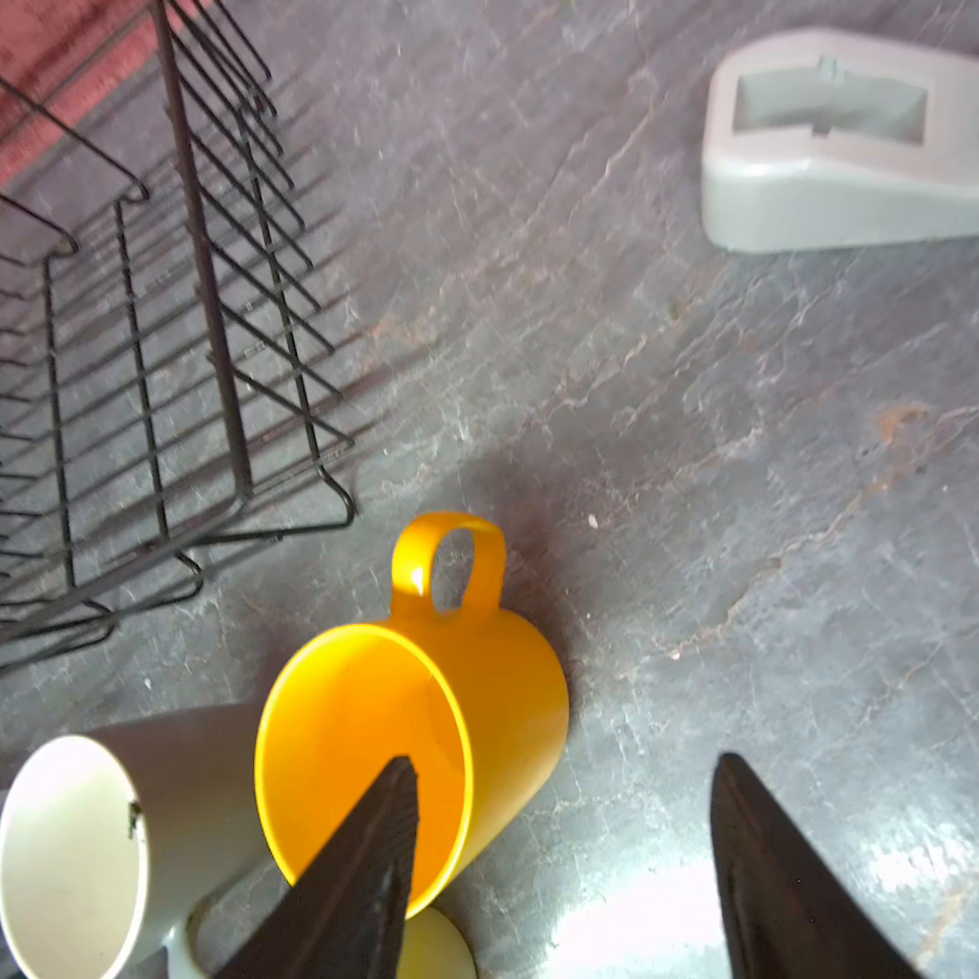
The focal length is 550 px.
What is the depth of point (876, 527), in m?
0.216
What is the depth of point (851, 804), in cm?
20.8
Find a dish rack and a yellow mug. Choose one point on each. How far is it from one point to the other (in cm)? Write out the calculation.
Dish rack: pixel (62, 396), depth ≈ 39.6 cm
Yellow mug: pixel (372, 695), depth ≈ 22.0 cm
Offset across the image ≈ 31.4 cm
Depth offset = 39.6 - 22.0 = 17.6 cm
Total distance = sqrt(offset across the image^2 + depth offset^2) = sqrt(31.4^2 + 17.6^2) = 36.0 cm
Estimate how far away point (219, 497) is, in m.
0.334
